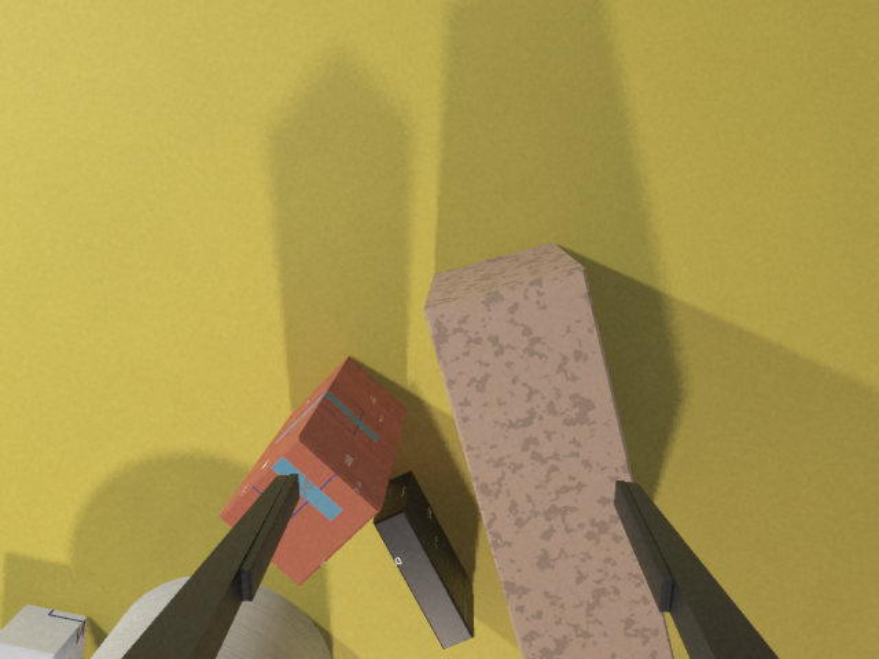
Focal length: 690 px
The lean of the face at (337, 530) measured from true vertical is 90 deg.
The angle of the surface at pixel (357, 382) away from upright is 0 deg.
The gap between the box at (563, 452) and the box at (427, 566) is 1.8 cm.
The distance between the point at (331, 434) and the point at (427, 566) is 7.2 cm.
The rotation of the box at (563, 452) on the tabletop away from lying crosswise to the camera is 75 deg.
